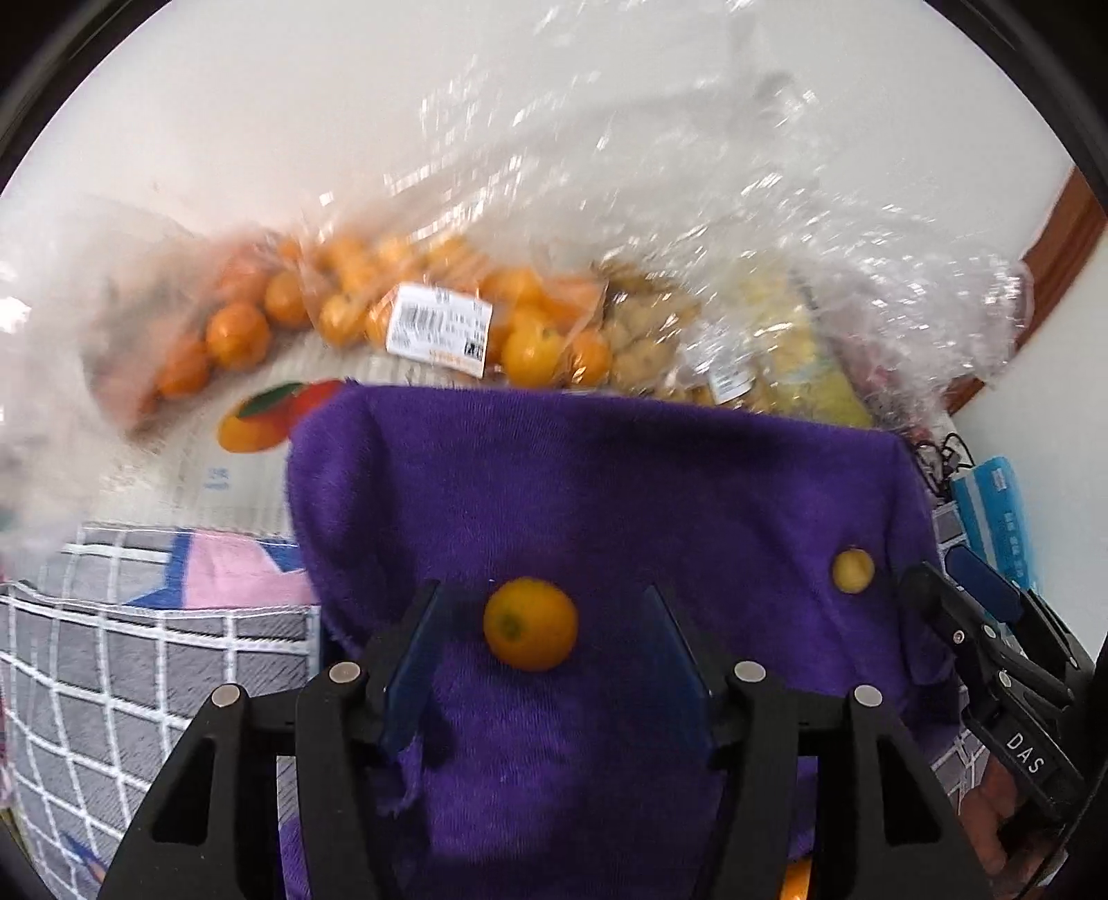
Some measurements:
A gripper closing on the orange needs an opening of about 3.5 cm.
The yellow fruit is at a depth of 18.4 cm.
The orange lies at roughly 14.2 cm from the camera.
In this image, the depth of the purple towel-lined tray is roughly 19.4 cm.
